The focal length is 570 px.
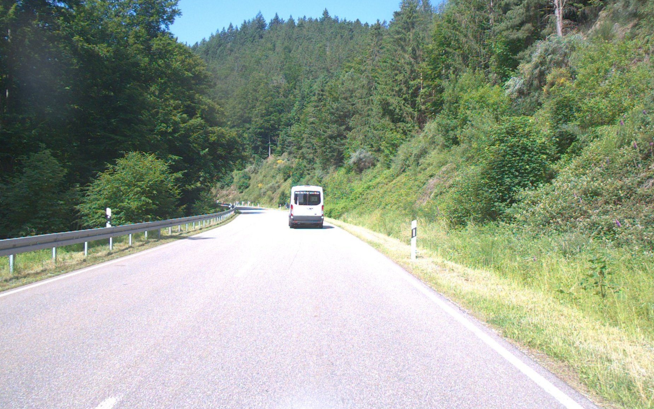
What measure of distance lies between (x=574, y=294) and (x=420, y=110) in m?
57.6

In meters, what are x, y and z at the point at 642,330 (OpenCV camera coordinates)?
(3.96, 1.51, 7.18)

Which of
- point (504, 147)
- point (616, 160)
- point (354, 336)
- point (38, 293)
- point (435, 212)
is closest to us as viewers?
point (354, 336)

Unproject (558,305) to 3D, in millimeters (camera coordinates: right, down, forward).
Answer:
(3629, 1503, 8983)

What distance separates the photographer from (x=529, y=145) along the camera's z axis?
65.9 feet

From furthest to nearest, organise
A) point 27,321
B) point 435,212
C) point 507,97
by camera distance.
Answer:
point 507,97, point 435,212, point 27,321

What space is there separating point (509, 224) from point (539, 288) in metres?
7.93

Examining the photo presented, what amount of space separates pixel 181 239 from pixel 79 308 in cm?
1601

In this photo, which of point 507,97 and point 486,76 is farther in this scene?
point 486,76

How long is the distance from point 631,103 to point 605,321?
14.3 meters

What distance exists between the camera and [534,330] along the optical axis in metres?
6.83

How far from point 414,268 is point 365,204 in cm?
4015

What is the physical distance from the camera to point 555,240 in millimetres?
14619

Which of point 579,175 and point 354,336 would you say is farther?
point 579,175

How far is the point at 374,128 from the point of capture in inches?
3146

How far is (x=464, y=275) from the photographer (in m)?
12.1

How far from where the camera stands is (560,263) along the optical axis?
12.2m

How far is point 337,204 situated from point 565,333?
205 feet

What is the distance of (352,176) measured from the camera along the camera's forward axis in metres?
79.8

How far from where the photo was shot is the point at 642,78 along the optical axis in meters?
19.0

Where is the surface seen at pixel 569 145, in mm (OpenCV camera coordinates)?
(9390, -2163, 22107)

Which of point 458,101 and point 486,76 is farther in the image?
point 486,76

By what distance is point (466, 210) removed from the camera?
75.7ft
